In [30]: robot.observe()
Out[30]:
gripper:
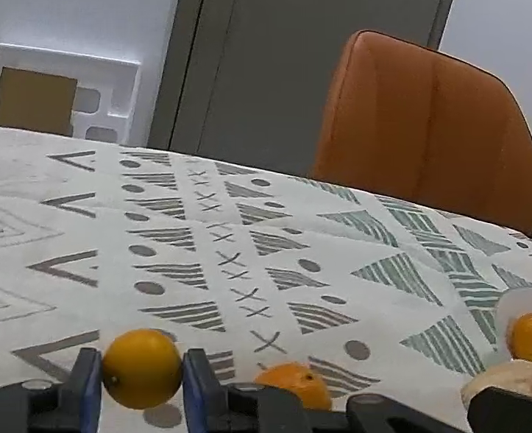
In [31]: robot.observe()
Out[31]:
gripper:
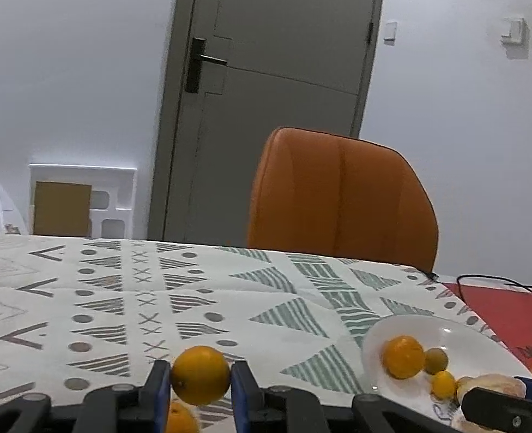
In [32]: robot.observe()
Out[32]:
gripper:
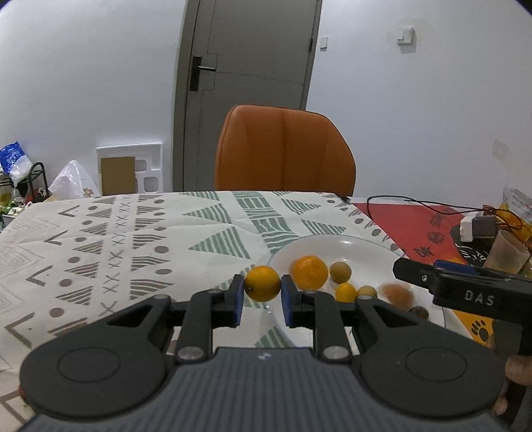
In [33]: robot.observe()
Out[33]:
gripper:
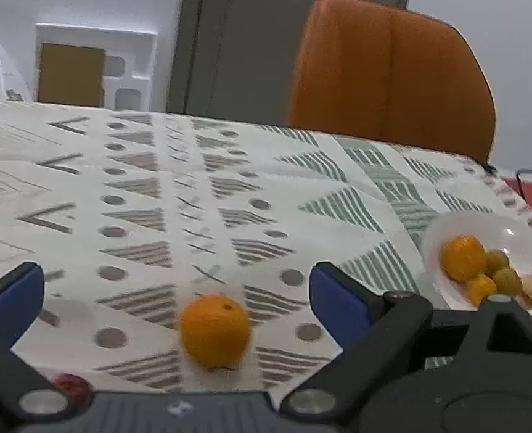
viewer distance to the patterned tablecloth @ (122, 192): 37.0 centimetres
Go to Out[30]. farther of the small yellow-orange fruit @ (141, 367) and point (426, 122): point (426, 122)
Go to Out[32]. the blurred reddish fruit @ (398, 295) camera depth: 23.5 centimetres
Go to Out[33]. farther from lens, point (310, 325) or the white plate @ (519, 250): the white plate @ (519, 250)
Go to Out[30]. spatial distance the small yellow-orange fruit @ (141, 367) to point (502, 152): 89.8 centimetres
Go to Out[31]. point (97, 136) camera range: 154.3 centimetres
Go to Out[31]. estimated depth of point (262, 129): 172.3 centimetres
